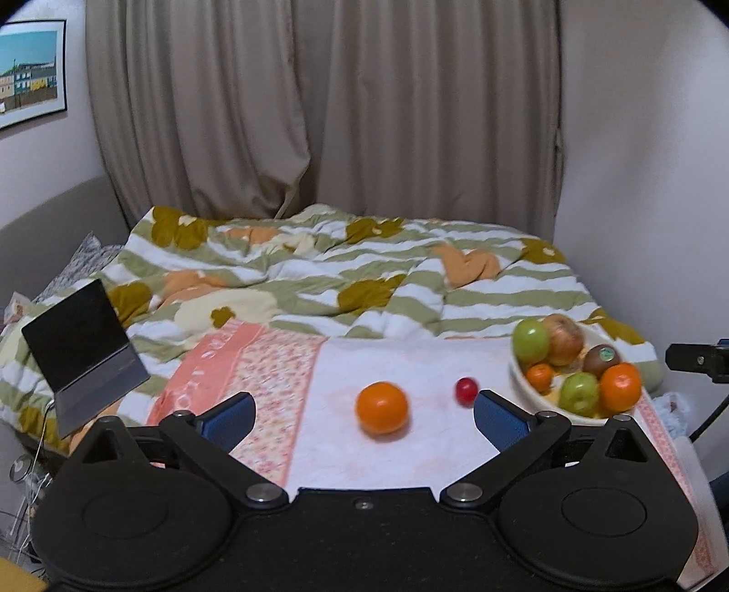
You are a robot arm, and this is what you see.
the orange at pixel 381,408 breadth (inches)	2
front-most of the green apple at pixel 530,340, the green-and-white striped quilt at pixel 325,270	green apple
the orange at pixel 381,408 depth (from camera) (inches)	13
